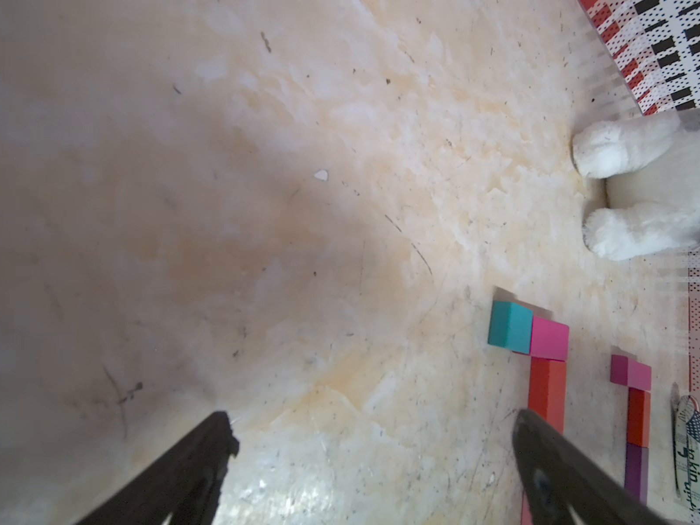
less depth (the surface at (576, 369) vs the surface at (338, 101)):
The surface at (338, 101).
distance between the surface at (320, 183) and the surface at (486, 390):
17.2 centimeters.
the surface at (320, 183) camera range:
14.2 centimeters.
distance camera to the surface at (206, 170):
11.8 centimeters.
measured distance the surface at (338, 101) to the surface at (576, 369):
31.1 centimeters.
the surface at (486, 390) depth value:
20.1 centimeters.
